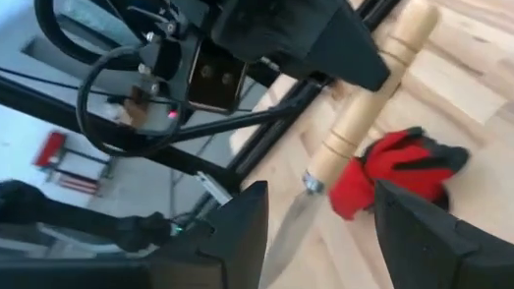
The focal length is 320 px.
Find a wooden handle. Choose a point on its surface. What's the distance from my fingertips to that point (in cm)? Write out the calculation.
Where the fingertips would meet: pixel (324, 193), depth ≈ 10.9 cm
Wooden handle: pixel (417, 22), depth ≈ 13.2 cm
Ahead = object depth − fingertip depth = 13.2 − 10.9 = 2.3 cm
Right of the fingertips ≈ 4.1 cm
Down from the fingertips ≈ -6.7 cm
Straight-line distance = √(ahead² + right² + down²) = √(2.3² + 4.1² + (-6.7)²) = 8.2 cm
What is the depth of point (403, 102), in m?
0.500
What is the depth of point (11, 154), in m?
4.855
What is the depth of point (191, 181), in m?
3.060
